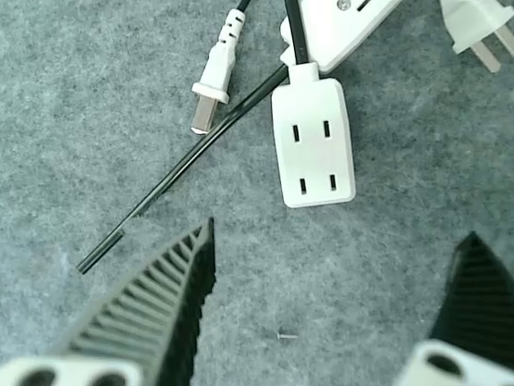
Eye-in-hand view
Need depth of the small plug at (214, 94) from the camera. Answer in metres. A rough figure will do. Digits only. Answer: 0.17
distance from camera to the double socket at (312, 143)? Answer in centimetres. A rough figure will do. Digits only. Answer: 16
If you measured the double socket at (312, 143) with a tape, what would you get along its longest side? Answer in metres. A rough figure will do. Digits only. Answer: 0.06
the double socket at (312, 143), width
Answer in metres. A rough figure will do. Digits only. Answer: 0.03
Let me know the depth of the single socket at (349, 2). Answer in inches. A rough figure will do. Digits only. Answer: 6
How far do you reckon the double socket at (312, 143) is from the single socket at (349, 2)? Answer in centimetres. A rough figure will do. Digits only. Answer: 6
